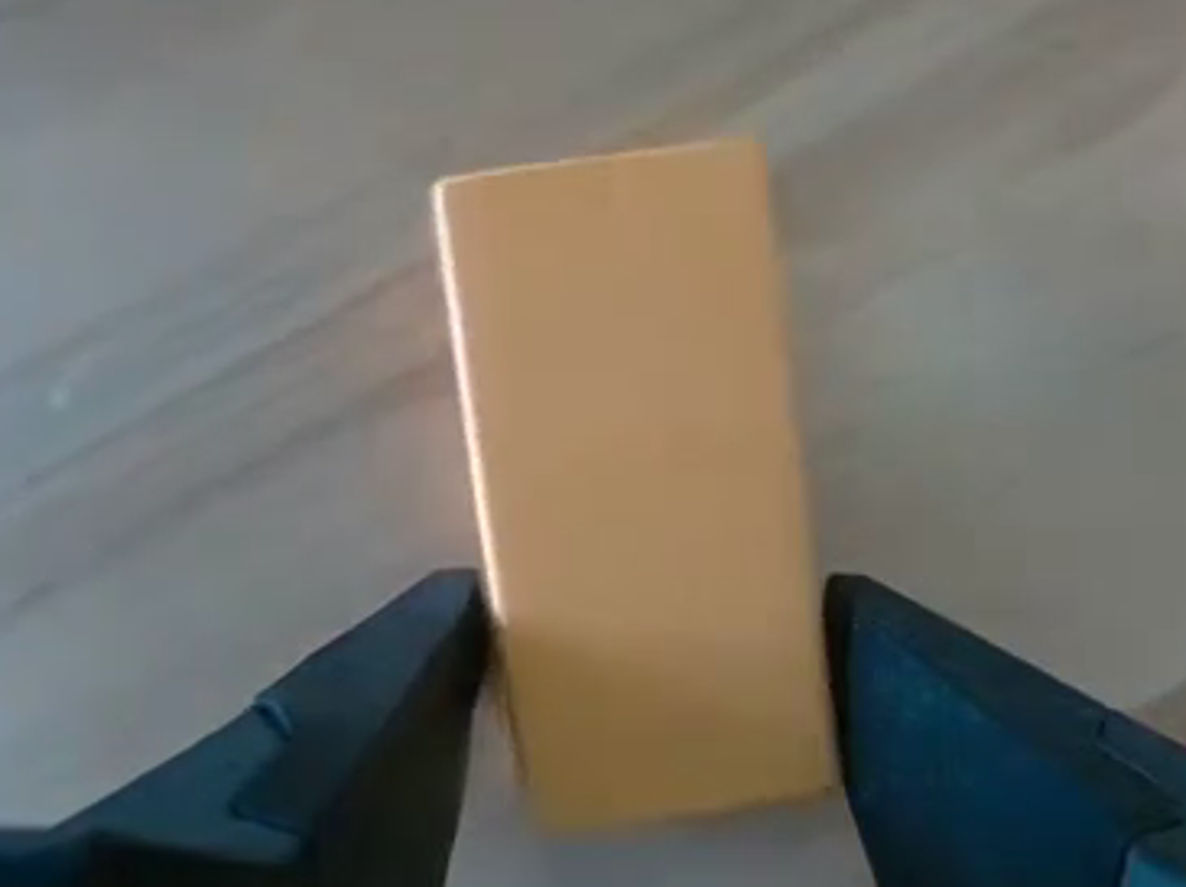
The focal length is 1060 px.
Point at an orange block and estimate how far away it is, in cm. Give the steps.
Location: (631, 469)
Edge pixels: (595, 159), (682, 816)
Size in the image = √((682 − 595)² + (816 − 159)²) = 663 px
Physical size ≈ 6.0 cm
Depth = focal length × physical size ÷ size in the image = 1060 × 6.0 ÷ 663 = 9.6 cm
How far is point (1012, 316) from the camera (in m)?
0.111
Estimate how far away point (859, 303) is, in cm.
11.0
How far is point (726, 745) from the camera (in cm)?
9.7
